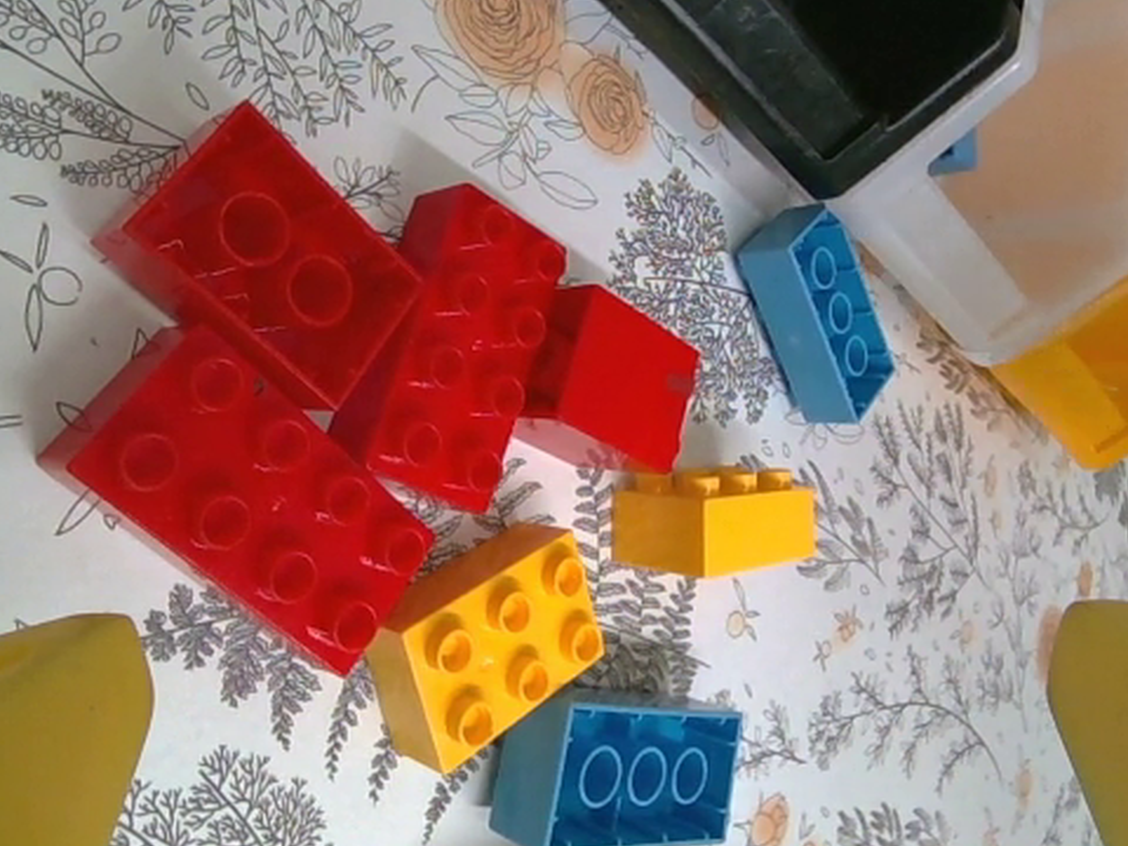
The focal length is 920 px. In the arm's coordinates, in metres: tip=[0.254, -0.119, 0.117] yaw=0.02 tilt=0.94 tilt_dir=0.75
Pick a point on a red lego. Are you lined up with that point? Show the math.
Red lego: at (189, 442)
Spot straight below the gripper: (237, 563)
Gap right in the image: about -0.009 m
Gap up in the image: about 0.021 m
Image right, in the arm's axes = (cos(yaw), sin(yaw)) = (cos(0.02), sin(0.02)) = (1.000, 0.020)
Image up, in the arm's axes = (-sin(yaw), cos(yaw)) = (-0.020, 1.000)
Move = gap right * image right + gap up * image up = -0.009 * (1.000, 0.020) + 0.021 * (-0.020, 1.000) = (-0.009, 0.021) m
Target = tip + move = (0.254, -0.119) + (-0.009, 0.021) = (0.245, -0.098) m
Length of the move = sqrt((-0.009)^2 + 0.021^2) = 0.023 m
Lined up (within 0.02 m)? 0.023 >= 0.02, so no
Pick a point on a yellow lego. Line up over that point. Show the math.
Yellow lego: at (492, 630)
Spot straight below the gripper: (237, 563)
Gap right in the image: about 0.056 m
Gap up in the image: about -0.020 m
Image right, in the arm's axes = (cos(yaw), sin(yaw)) = (cos(0.02), sin(0.02)) = (1.000, 0.020)
Image up, in the arm's axes = (-sin(yaw), cos(yaw)) = (-0.020, 1.000)
Move = gap right * image right + gap up * image up = 0.056 * (1.000, 0.020) + (-0.020) * (-0.020, 1.000) = (0.056, -0.019) m
Target = tip + move = (0.254, -0.119) + (0.056, -0.019) = (0.310, -0.138) m
Length of the move = sqrt(0.056^2 + (-0.019)^2) = 0.059 m
Lined up before moving (within 0.02 m)? 0.059 >= 0.02, so no
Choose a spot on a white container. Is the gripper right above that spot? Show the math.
White container: at (1086, 135)
Spot straight below the gripper: (237, 563)
Gap right in the image: about 0.317 m
Gap up in the image: about 0.131 m
Image right, in the arm's axes = (cos(yaw), sin(yaw)) = (cos(0.02), sin(0.02)) = (1.000, 0.020)
Image up, in the arm's axes = (-sin(yaw), cos(yaw)) = (-0.020, 1.000)
Move = gap right * image right + gap up * image up = 0.317 * (1.000, 0.020) + 0.131 * (-0.020, 1.000) = (0.314, 0.137) m
Target = tip + move = (0.254, -0.119) + (0.314, 0.137) = (0.568, 0.018) m
Length of the move = sqrt(0.314^2 + 0.137^2) = 0.343 m
Lined up (within 0.02 m)? 0.343 >= 0.02, so no
